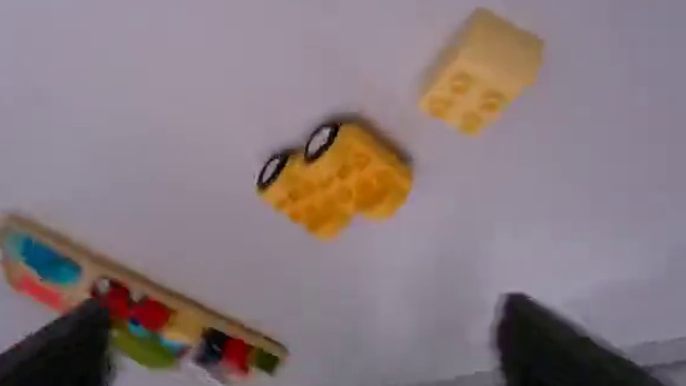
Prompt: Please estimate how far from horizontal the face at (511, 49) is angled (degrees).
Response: 58°.

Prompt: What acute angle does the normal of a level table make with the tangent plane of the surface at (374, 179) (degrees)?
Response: 68°.

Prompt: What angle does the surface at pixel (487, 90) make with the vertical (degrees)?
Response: 87°.

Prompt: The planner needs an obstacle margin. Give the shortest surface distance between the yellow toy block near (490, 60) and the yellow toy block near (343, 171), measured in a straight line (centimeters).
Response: 4.2cm.

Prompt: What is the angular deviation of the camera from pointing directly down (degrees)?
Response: 54°.

